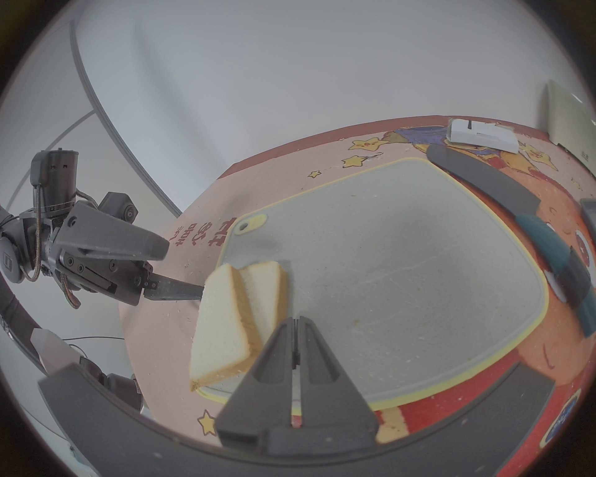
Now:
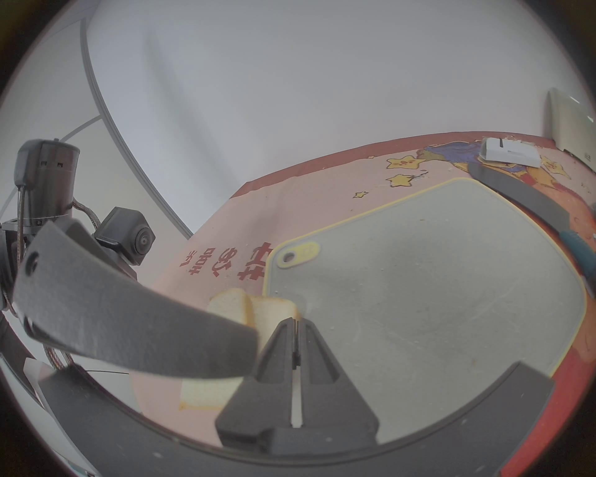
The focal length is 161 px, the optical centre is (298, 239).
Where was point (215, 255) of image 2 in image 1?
[196, 228]
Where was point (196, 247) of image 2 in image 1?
[182, 224]
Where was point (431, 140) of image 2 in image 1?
[404, 123]
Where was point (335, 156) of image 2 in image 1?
[310, 139]
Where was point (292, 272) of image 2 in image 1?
[242, 238]
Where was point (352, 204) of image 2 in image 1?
[305, 182]
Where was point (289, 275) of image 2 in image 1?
[240, 240]
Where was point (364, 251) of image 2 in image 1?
[297, 220]
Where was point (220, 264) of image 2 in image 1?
[198, 235]
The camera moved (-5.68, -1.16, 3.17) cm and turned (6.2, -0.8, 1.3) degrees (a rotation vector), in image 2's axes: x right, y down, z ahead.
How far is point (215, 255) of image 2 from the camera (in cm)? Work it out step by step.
Match in image 1: (196, 228)
Lens distortion: too large to triangulate
Depth by eye ≈ 25.0 cm
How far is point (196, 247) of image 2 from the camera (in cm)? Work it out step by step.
Match in image 1: (182, 224)
Lens distortion: too large to triangulate
Depth by eye ≈ 31.9 cm
